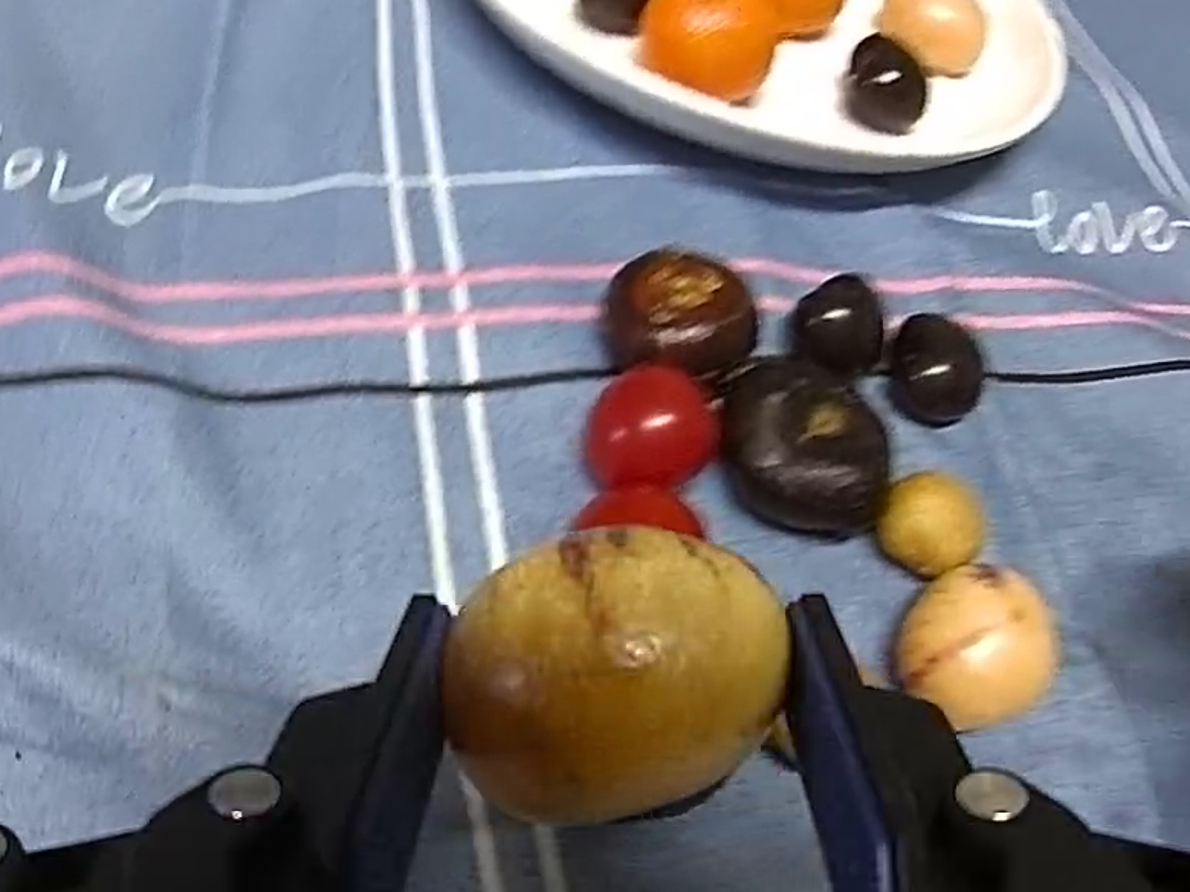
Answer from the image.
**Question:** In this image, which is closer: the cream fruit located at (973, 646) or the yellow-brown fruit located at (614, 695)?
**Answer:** The yellow-brown fruit.

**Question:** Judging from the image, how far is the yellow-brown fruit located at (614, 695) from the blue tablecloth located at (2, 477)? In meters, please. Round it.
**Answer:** 0.18 m.

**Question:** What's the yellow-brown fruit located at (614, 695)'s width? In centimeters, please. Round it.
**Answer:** 4 cm.

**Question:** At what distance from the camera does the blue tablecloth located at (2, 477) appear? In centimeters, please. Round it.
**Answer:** 19 cm.

